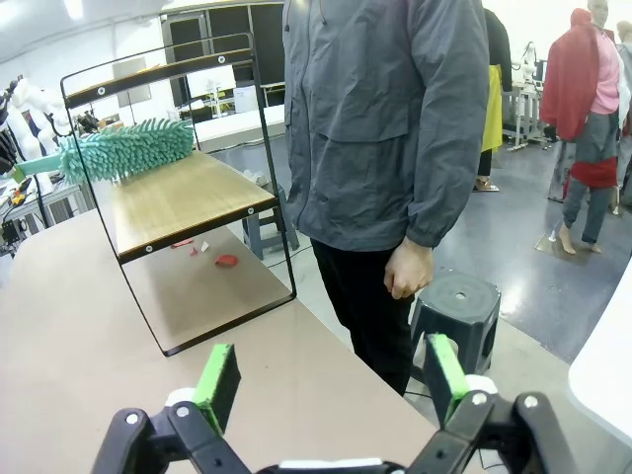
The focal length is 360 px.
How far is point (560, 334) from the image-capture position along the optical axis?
4.310 ft

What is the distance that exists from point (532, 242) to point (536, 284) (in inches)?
17.76

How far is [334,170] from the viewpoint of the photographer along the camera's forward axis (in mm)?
603

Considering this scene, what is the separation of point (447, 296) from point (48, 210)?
231.9 cm

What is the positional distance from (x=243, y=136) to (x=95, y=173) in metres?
1.03

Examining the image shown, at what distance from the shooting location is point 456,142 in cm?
47.2

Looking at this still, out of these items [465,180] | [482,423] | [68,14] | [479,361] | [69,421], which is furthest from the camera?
[68,14]

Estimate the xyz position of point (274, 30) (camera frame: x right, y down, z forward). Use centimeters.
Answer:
(-77.4, -468.6, 677.7)

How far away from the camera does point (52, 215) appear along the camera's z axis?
1.96m

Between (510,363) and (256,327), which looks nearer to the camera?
(256,327)

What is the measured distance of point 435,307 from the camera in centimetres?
109.6

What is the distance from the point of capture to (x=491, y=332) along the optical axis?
116.7cm

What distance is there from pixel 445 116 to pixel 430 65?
0.257ft

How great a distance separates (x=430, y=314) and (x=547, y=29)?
4600mm

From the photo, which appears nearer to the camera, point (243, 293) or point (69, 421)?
point (69, 421)

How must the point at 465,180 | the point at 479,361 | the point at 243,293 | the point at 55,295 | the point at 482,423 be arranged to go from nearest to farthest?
the point at 482,423 → the point at 465,180 → the point at 243,293 → the point at 55,295 → the point at 479,361

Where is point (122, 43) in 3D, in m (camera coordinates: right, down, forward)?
(-3.261, -3.553, 4.984)

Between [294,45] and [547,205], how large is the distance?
2.49 metres

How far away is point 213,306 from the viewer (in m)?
0.54

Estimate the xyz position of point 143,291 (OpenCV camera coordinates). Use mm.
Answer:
(-308, 82, 618)

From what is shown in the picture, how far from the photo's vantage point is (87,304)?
613 mm

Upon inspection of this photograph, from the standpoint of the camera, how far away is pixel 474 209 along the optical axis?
2.49 m

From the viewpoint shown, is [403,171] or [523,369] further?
[523,369]
